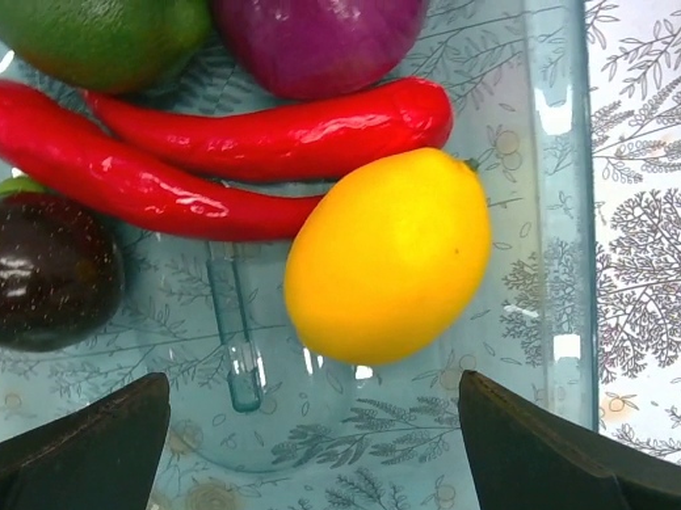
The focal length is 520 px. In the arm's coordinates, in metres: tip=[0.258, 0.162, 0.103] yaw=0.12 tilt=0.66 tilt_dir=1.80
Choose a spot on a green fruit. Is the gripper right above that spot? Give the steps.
Green fruit: pixel (95, 33)
Going straight down, the gripper lands at: (323, 351)
Gap right in the picture ≈ -0.073 m
Gap up in the picture ≈ 0.106 m
Picture right, in the arm's axes = (cos(yaw), sin(yaw)) = (cos(0.12), sin(0.12)) = (0.993, 0.120)
Picture up, in the arm's axes = (-sin(yaw), cos(yaw)) = (-0.120, 0.993)
Move = gap right × picture right + gap up × picture up = -0.073 × (0.993, 0.120) + 0.106 × (-0.120, 0.993) = (-0.085, 0.096) m
Goal = tip + move = (0.258, 0.162) + (-0.085, 0.096) = (0.173, 0.258) m
Length of the move = √((-0.085)² + 0.096²) = 0.128 m
Lined up (within 0.02 m)? 0.128 ≥ 0.02, so no
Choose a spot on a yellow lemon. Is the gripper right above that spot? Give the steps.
Yellow lemon: pixel (386, 256)
Going straight down, the gripper lands at: (323, 351)
Gap right in the picture ≈ 0.021 m
Gap up in the picture ≈ 0.036 m
Picture right, in the arm's axes = (cos(yaw), sin(yaw)) = (cos(0.12), sin(0.12)) = (0.993, 0.120)
Picture up, in the arm's axes = (-sin(yaw), cos(yaw)) = (-0.120, 0.993)
Move = gap right × picture right + gap up × picture up = 0.021 × (0.993, 0.120) + 0.036 × (-0.120, 0.993) = (0.017, 0.038) m
Goal = tip + move = (0.258, 0.162) + (0.017, 0.038) = (0.275, 0.200) m
Length of the move = √(0.017² + 0.038²) = 0.042 m
Lined up (within 0.02 m)? 0.042 ≥ 0.02, so no
